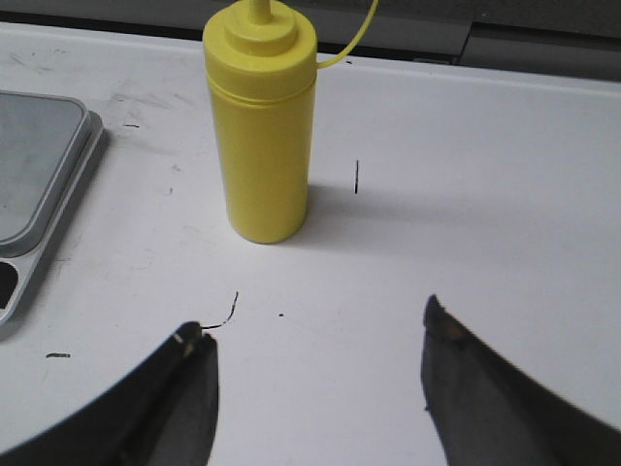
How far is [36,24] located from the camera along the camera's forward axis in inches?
20.31

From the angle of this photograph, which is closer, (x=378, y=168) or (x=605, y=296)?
(x=605, y=296)

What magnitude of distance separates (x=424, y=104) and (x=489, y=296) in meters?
0.209

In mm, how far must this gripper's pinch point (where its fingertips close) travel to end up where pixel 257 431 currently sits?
207

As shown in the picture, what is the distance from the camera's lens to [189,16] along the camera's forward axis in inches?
19.67

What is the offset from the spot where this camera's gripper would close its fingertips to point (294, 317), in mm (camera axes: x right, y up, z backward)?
(-12, -36, -223)

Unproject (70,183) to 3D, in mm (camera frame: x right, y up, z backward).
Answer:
(-182, 29, -369)

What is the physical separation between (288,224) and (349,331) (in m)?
0.090

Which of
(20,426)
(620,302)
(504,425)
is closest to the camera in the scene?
(504,425)

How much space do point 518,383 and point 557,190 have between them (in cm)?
38.9

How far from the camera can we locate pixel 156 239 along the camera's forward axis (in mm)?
370

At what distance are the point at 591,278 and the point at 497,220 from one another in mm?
80

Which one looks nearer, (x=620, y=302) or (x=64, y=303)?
(x=64, y=303)

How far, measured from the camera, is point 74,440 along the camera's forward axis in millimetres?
67

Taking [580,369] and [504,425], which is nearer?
[504,425]

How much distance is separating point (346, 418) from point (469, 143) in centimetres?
27.5

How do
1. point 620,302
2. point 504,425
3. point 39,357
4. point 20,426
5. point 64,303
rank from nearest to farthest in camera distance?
point 504,425 → point 20,426 → point 39,357 → point 64,303 → point 620,302

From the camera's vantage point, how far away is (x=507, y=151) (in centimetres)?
44.4

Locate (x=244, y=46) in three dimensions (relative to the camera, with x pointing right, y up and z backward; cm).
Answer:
(-3.2, 8.7, -23.9)

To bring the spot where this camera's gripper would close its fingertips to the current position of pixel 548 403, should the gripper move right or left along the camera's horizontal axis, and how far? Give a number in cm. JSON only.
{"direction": "right", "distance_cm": 3.4}

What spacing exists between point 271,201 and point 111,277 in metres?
0.132

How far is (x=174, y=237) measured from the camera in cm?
37.2

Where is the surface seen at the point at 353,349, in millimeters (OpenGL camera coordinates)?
(32, -88, -328)

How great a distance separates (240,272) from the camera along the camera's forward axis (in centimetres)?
35.8

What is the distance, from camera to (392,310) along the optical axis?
1.138 feet

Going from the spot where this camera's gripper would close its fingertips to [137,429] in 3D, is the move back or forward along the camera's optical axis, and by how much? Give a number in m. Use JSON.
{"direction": "back", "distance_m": 0.046}

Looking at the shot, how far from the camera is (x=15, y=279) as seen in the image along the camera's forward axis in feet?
1.054
